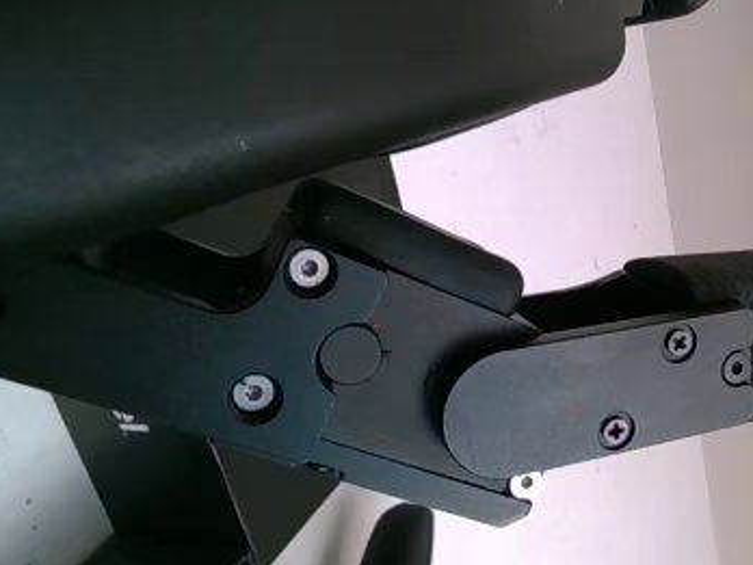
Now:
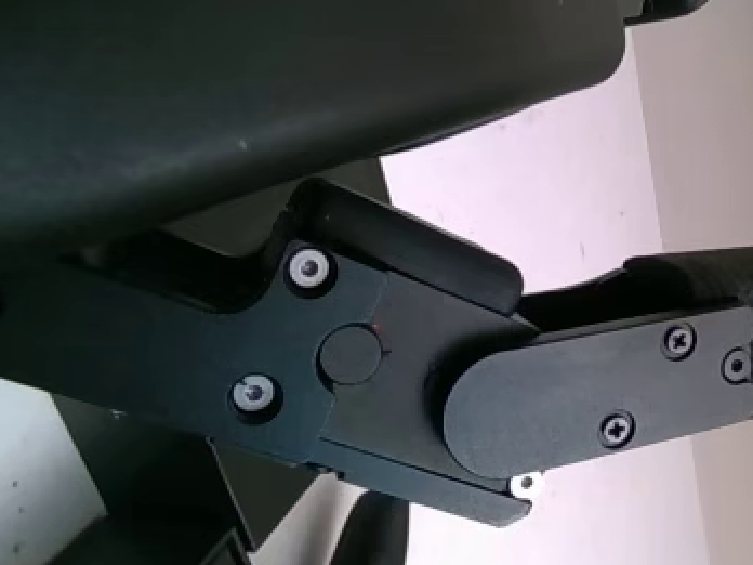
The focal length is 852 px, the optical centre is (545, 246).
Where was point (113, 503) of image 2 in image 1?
[120, 522]
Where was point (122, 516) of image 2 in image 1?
[130, 535]
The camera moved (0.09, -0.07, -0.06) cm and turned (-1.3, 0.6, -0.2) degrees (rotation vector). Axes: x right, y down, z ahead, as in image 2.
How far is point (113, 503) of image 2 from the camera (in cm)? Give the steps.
Same point in image 1: (120, 522)
Lens distortion: small
Corrected for the turn = (120, 522) rotated by (1.3, -0.6, 0.2) degrees = (111, 501)
Parallax in x = 111 − 113 = -2 px, too small to triangulate
Estimated depth ≈ 18.0 cm
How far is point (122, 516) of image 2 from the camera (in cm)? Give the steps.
Same point in image 1: (130, 535)
Lens distortion: small
Corrected for the turn = (130, 535) rotated by (1.3, -0.6, 0.2) degrees = (121, 514)
Parallax in y = 514 − 516 = -2 px, too small to triangulate
Estimated depth ≈ 18.0 cm
